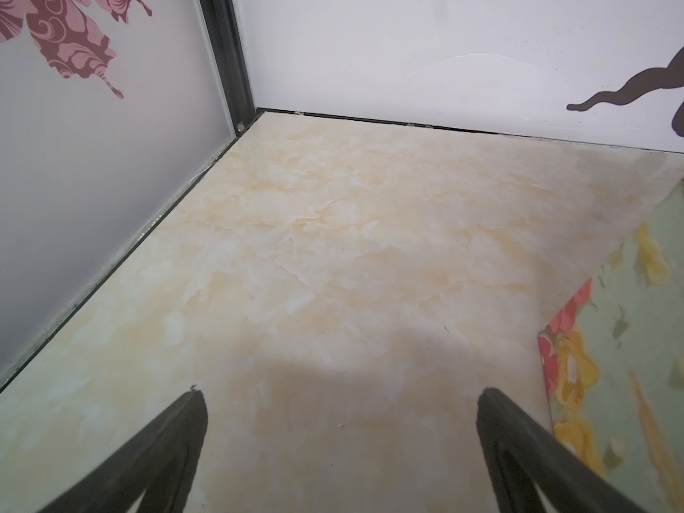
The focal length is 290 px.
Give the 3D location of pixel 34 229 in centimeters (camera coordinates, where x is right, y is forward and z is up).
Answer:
(-25.3, 23.1, 2.1)

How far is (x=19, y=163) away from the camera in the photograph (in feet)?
0.701

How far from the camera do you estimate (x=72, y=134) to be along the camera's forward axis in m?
0.243

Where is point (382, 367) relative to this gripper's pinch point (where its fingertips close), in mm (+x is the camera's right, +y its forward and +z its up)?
(27, 85, -17)

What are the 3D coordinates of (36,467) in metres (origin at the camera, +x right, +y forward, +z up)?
(-0.155, 0.148, -0.100)

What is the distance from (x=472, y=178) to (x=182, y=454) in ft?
1.057

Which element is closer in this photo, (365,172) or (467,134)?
(365,172)

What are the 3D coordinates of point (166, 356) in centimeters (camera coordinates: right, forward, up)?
(-11.2, 18.4, -5.9)

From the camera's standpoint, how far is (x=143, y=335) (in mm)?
192

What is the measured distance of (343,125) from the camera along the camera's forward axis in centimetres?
38.5

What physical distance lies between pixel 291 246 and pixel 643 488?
0.220 meters

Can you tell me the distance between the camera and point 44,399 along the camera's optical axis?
0.167 m

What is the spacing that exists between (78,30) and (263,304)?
0.268 meters

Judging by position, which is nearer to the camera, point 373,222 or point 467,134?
point 373,222

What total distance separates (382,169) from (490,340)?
198 mm

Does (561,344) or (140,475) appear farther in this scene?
(561,344)

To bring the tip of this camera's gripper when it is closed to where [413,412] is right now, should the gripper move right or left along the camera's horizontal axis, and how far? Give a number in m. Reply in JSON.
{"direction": "right", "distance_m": 0.043}

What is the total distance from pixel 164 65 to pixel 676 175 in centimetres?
58.6

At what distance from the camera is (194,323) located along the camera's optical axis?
0.650 ft

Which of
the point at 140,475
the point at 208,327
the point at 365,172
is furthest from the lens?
the point at 365,172

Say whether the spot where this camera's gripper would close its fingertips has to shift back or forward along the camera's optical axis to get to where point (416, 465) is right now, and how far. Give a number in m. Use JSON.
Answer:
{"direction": "forward", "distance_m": 0.055}

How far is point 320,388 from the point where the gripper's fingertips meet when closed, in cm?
8.2

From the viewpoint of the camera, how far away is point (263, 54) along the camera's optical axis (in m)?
0.408

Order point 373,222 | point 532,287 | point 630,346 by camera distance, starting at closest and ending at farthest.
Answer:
1. point 630,346
2. point 532,287
3. point 373,222

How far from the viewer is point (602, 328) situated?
0.138 metres

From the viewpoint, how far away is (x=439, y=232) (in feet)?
0.844

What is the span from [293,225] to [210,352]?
11.9 cm
